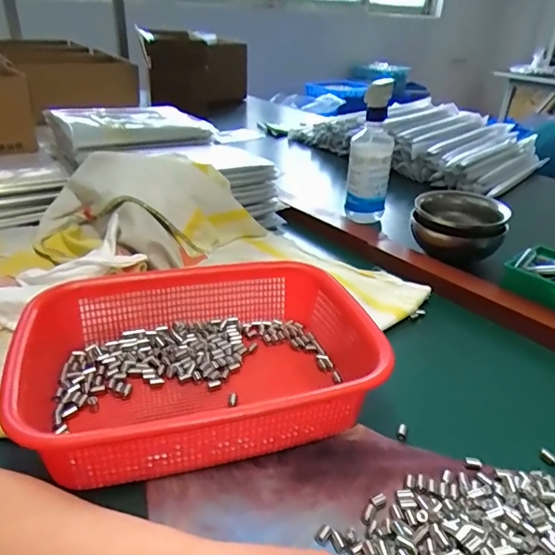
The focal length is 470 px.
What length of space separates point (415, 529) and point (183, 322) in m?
0.29

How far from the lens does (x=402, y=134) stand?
3.341ft

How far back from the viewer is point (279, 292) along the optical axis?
0.52 meters

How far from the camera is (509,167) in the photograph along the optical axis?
100.8cm

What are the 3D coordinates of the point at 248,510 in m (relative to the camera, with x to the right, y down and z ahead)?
(-0.020, 0.161, 0.326)

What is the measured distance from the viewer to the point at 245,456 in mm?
354

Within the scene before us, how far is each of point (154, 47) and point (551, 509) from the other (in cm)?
148.0

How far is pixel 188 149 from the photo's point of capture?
2.736 feet

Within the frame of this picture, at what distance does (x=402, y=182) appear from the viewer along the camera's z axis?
1.04 m

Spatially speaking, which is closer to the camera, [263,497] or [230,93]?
[263,497]

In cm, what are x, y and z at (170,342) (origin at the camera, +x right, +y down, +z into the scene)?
(-10.6, 6.4, 46.6)

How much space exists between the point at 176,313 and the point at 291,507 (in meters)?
0.23

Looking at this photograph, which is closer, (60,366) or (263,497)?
(263,497)

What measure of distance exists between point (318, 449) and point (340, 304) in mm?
131

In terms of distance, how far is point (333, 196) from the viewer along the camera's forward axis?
1173 millimetres

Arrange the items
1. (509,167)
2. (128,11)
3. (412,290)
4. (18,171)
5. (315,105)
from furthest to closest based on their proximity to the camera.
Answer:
(315,105) > (128,11) > (509,167) > (18,171) > (412,290)

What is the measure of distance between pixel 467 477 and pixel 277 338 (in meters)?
0.21

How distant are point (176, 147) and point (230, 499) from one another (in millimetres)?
638

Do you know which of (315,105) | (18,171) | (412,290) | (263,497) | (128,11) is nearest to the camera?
(263,497)

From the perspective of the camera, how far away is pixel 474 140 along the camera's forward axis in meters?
1.07

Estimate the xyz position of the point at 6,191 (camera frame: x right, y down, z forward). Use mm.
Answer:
(-417, -132, 725)

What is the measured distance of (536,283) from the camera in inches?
21.59

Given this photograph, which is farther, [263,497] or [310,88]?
[310,88]
